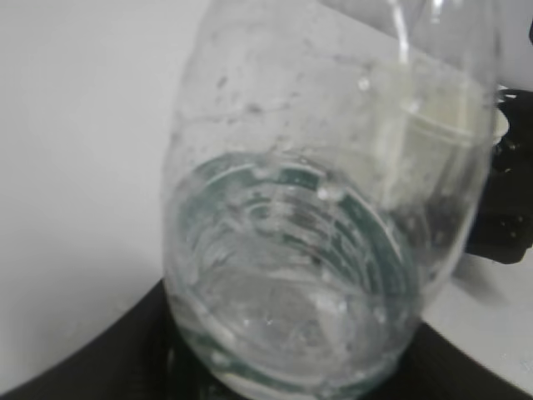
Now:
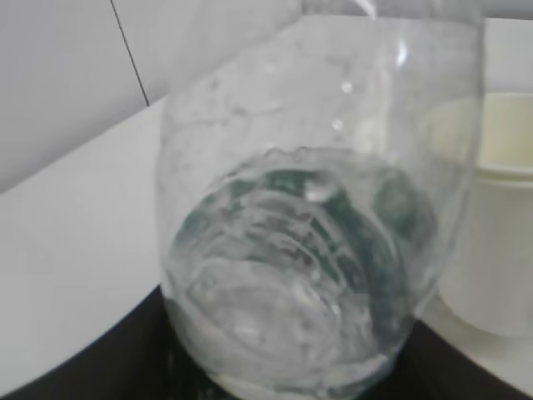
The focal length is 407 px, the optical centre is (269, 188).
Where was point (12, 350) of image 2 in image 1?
out of view
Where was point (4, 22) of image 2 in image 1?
out of view
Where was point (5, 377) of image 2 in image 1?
out of view
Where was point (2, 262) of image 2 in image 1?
out of view
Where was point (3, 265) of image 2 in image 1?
out of view
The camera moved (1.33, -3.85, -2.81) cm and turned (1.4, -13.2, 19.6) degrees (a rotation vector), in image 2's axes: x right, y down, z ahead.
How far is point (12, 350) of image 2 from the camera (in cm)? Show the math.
Match in image 1: out of view, so can't triangulate
Depth ~ 18.5 cm
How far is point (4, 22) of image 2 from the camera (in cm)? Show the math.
Match in image 1: out of view, so can't triangulate
Depth ~ 30.1 cm
